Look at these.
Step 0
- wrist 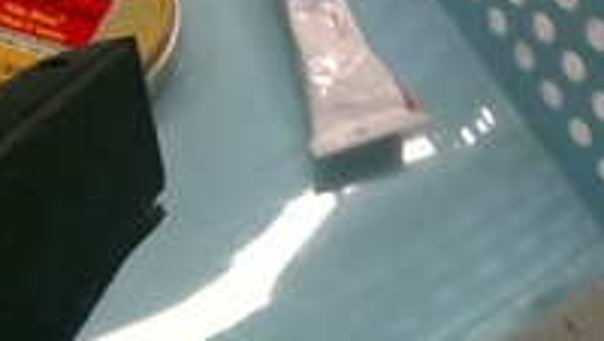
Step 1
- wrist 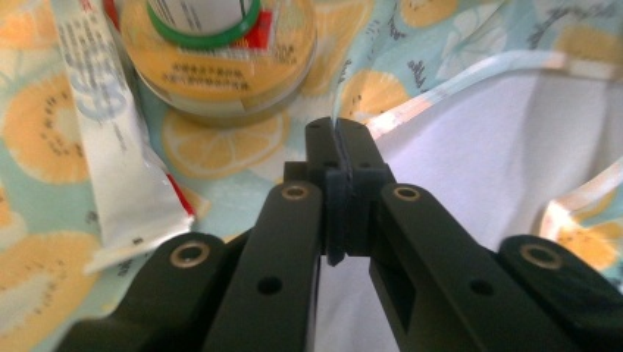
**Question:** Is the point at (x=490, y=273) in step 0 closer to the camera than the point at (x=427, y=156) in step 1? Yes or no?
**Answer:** no

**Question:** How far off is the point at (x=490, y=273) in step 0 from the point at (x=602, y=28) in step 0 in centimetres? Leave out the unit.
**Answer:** 7.7

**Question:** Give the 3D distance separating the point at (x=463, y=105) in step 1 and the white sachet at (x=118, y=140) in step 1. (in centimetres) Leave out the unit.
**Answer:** 13.7

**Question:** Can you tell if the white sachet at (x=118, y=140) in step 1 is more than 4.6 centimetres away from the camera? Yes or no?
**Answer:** yes

